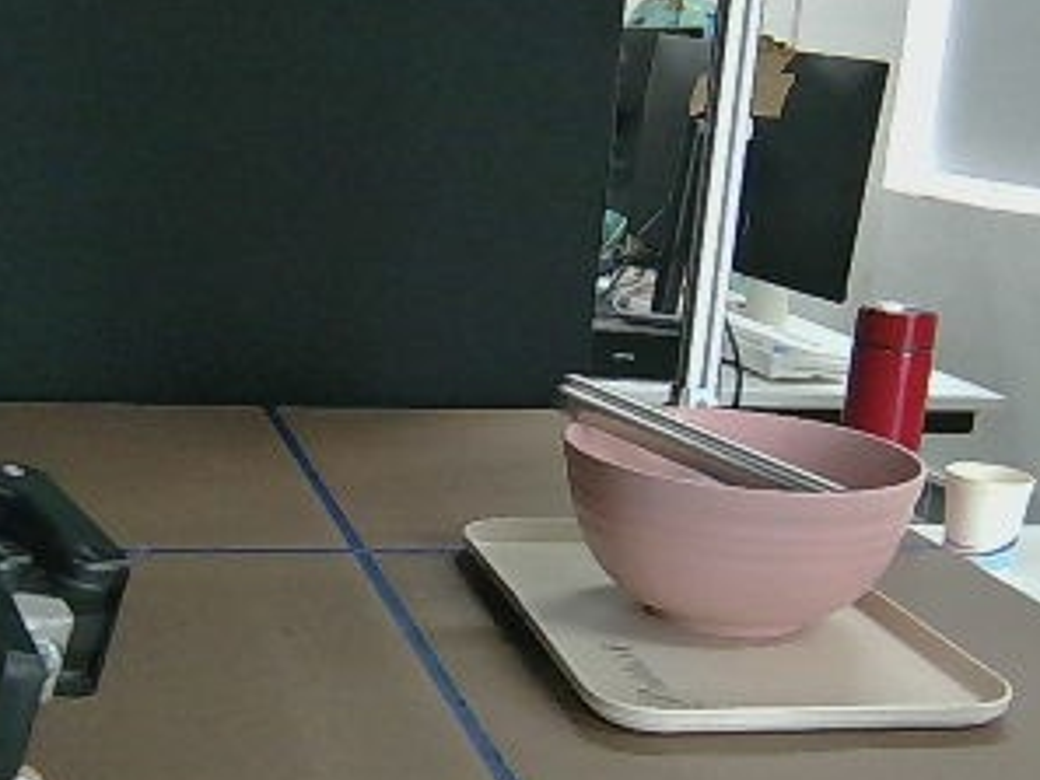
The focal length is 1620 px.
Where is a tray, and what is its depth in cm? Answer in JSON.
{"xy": [866, 666], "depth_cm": 84.4}
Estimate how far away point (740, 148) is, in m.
1.37
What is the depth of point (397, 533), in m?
1.04
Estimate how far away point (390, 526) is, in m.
1.05
